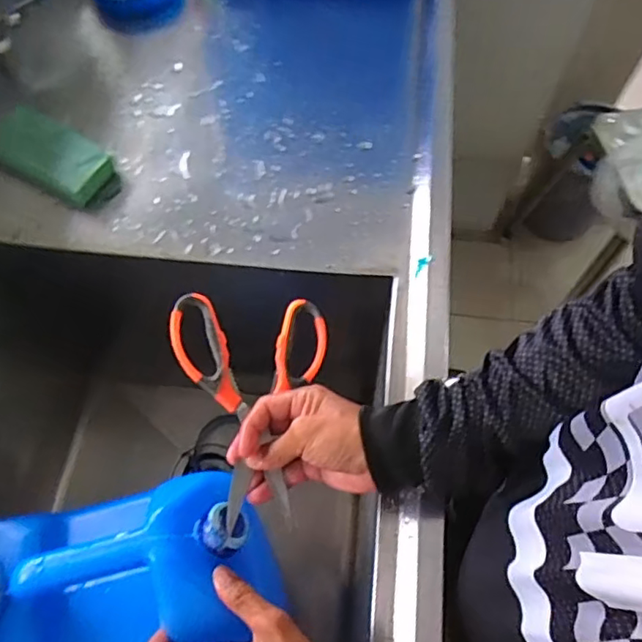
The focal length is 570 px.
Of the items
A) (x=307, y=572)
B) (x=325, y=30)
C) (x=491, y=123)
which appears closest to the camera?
(x=325, y=30)

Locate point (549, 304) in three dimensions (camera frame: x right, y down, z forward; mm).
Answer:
(641, -43, 1628)

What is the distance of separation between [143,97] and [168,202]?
16.6 centimetres

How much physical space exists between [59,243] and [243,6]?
0.42 meters

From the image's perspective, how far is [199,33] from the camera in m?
0.78

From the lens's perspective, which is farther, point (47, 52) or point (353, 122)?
point (47, 52)

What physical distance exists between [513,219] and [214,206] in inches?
50.00

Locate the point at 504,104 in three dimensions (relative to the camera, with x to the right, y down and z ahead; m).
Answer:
(0.486, -0.574, 1.578)

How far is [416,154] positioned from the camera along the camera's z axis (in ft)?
2.19

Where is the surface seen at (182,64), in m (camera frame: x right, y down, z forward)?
(-0.176, -0.324, 0.738)

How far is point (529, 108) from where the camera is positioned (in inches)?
63.56

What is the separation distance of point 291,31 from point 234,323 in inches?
15.36

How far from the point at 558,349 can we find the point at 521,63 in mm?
1321

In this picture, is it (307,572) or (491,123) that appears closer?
(307,572)

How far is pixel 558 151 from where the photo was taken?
164.9 centimetres

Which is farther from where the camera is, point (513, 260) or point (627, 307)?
point (513, 260)

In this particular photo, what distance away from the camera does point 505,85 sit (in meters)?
1.52

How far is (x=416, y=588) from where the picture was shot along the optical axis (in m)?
0.44

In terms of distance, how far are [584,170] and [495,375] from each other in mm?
1309

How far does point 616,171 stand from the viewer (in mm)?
1245

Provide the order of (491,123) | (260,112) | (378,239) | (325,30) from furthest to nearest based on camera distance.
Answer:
(491,123), (325,30), (260,112), (378,239)

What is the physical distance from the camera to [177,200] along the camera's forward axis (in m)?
0.63

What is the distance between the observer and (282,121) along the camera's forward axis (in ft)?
2.29
